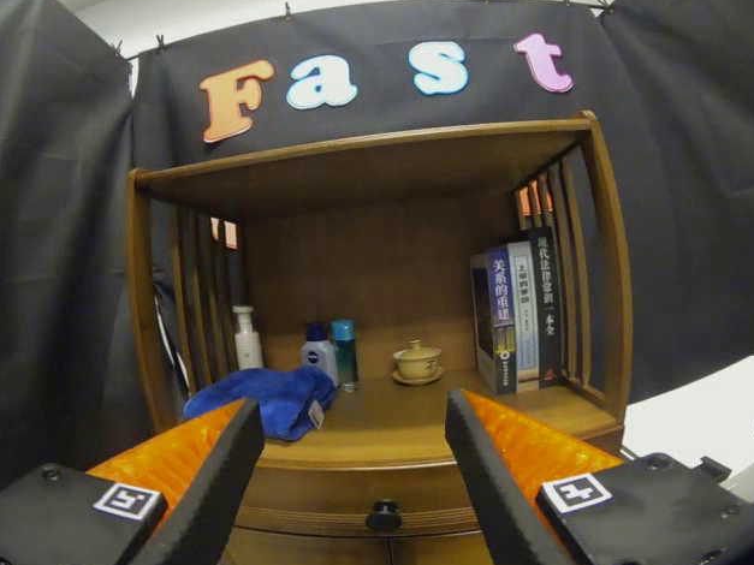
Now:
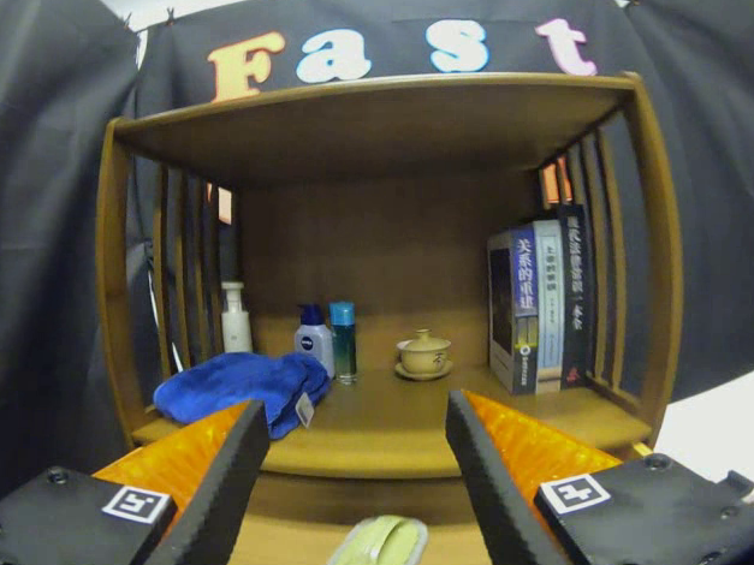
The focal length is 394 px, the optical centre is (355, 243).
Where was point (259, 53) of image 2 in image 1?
[249, 81]
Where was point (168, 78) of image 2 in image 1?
[163, 107]
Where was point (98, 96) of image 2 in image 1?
[95, 127]
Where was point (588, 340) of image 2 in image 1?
[560, 344]
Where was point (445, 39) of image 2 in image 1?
[427, 61]
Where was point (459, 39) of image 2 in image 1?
[440, 60]
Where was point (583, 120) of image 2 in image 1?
[548, 154]
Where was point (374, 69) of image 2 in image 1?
[360, 94]
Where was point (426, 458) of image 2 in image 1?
[422, 450]
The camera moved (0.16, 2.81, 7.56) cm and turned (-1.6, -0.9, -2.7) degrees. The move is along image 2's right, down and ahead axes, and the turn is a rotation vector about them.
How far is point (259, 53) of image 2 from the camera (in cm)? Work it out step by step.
In image 1: (249, 81)
Lens distortion: too large to triangulate
Depth by eye ≈ 120.8 cm
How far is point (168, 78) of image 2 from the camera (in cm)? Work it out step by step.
In image 1: (163, 107)
Lens distortion: too large to triangulate
Depth by eye ≈ 125.1 cm
